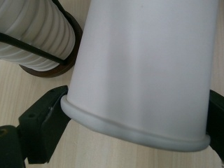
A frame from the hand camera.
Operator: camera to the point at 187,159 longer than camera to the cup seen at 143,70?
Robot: Yep
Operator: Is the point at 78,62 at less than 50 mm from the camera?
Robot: Nope
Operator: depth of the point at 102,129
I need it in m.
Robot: 0.056 m
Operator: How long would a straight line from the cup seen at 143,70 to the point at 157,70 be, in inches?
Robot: 0.2 in
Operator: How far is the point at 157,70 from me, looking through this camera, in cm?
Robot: 5.7 cm
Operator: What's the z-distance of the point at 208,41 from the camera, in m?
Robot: 0.063 m
